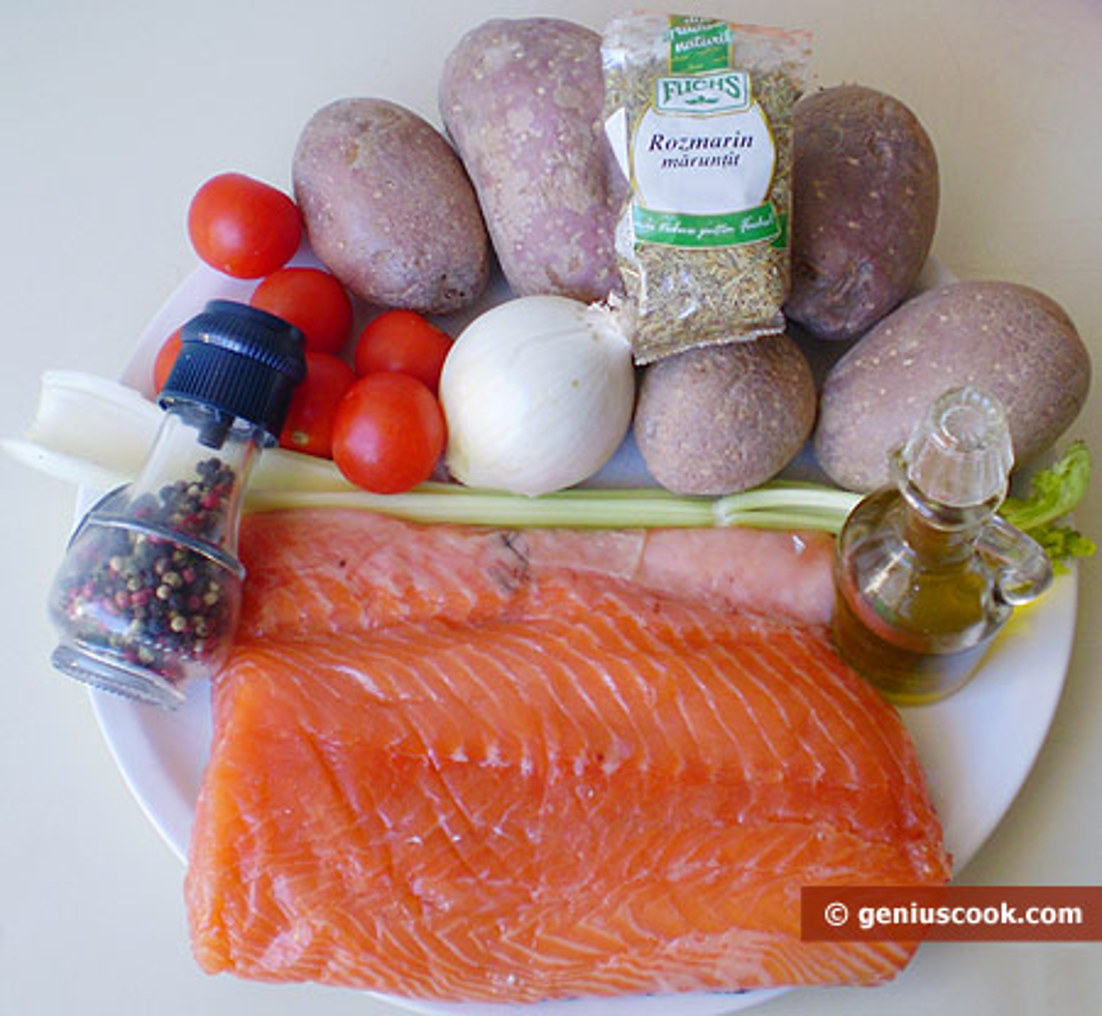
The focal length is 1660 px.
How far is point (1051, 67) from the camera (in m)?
0.64
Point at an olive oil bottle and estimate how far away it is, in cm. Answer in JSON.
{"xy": [936, 556], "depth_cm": 48.3}
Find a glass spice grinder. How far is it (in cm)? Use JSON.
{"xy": [177, 517], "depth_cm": 51.4}
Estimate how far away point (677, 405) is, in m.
0.54
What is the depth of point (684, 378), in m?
0.53
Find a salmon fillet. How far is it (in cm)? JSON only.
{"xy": [539, 762], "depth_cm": 50.1}
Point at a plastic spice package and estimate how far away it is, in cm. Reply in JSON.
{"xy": [701, 175], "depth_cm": 50.5}
